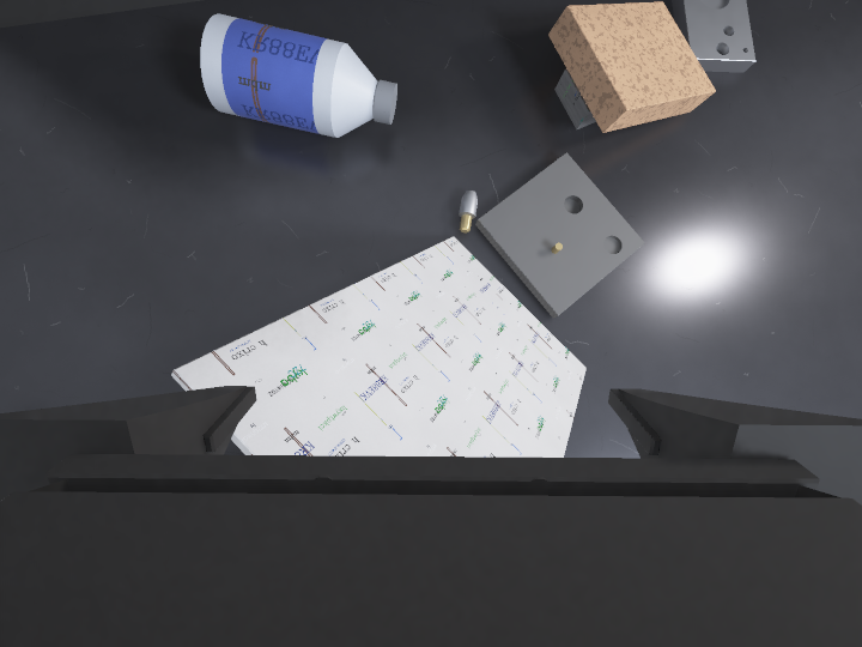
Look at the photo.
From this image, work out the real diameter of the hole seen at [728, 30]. About 1.1 centimetres
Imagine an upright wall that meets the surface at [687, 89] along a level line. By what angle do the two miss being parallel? About 72°
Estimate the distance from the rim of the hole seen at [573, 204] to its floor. About 0.7 centimetres
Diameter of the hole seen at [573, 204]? About 1.7 centimetres
